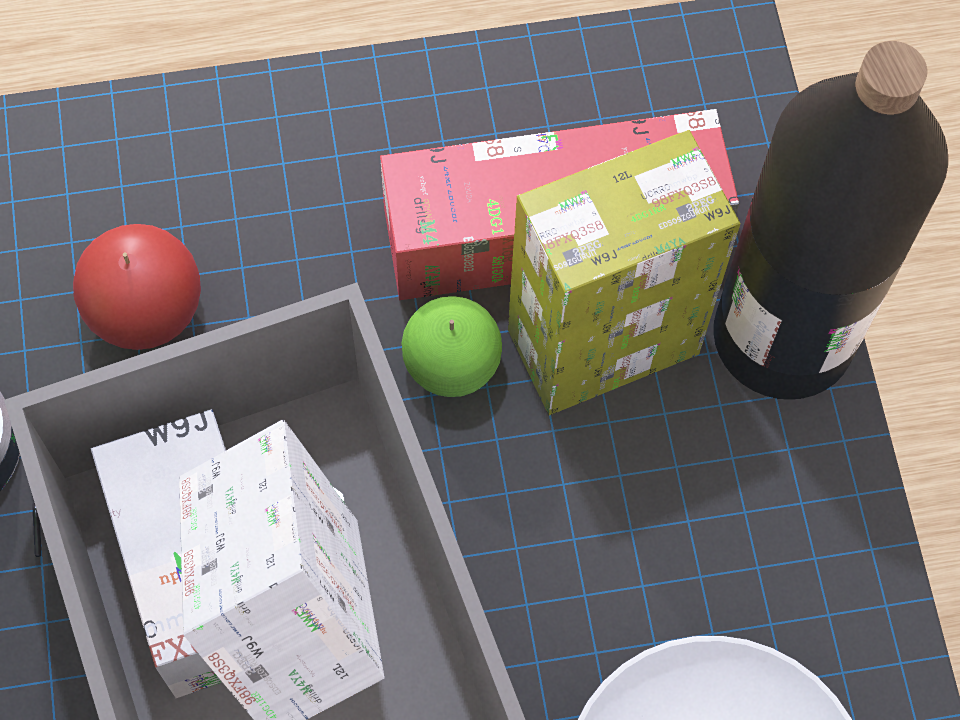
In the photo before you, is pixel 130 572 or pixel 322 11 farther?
pixel 322 11

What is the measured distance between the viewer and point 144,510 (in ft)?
3.316

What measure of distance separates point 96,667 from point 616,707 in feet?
0.947

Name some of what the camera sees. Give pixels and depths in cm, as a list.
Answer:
- bottle (830, 224): 91.6 cm

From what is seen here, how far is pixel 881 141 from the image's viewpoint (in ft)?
2.886

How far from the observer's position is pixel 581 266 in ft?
3.149

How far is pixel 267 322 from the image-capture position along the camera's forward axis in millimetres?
1013

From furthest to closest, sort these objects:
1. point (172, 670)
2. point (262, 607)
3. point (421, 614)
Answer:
point (421, 614), point (172, 670), point (262, 607)

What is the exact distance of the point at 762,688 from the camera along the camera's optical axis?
1.042m

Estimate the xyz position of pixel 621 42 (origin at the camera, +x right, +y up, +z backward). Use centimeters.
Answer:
(9.3, 20.9, -122.2)

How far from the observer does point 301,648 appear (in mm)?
861

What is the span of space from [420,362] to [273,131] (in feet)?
0.682

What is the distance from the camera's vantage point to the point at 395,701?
1052 millimetres

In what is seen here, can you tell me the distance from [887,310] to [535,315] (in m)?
0.852

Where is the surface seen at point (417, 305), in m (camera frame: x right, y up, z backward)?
(-0.039, 0.034, -1.149)

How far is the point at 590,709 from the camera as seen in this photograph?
3.333 feet

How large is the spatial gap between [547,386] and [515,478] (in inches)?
2.37
